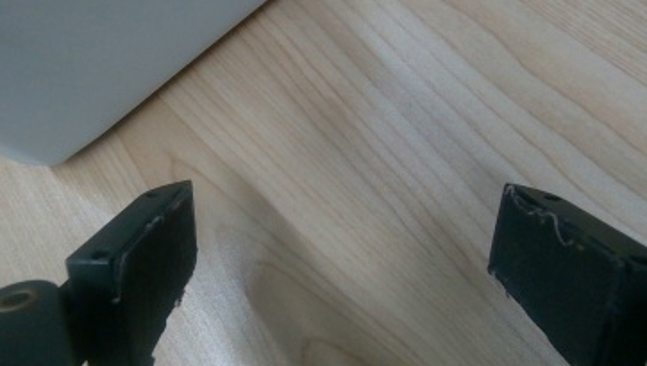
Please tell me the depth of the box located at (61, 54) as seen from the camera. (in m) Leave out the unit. 0.103
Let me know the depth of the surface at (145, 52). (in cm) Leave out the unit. 12.3
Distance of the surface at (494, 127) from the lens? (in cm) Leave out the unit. 12.7
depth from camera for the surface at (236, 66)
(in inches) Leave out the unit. 5.7
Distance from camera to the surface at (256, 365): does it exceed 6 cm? Yes
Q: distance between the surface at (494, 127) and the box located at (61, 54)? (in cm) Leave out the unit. 13.0
